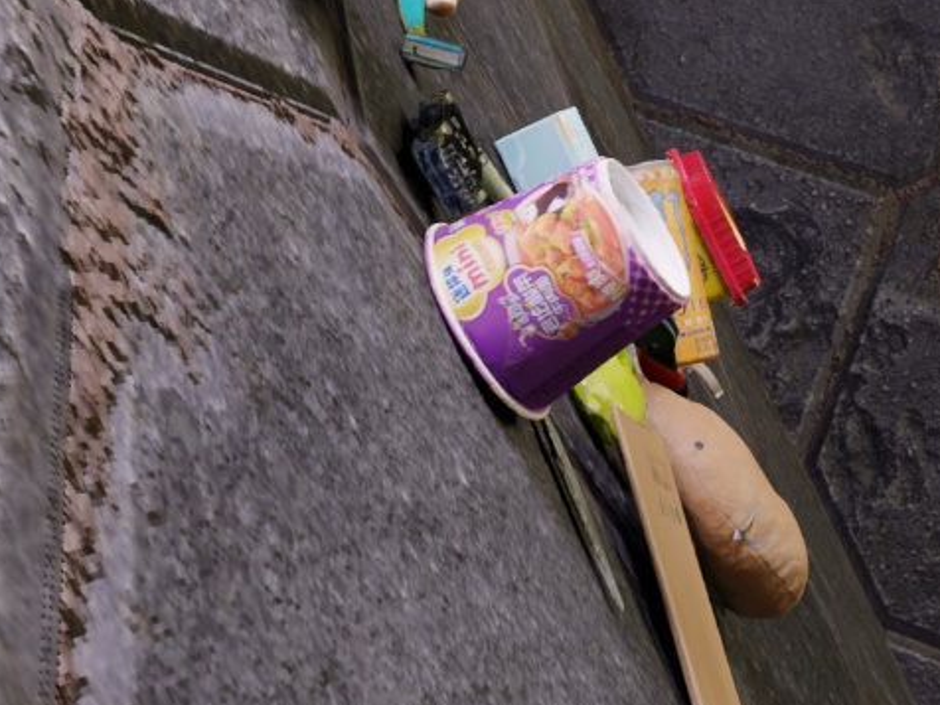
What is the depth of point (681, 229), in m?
1.263
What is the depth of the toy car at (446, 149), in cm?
97.4
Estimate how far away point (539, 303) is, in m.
0.842
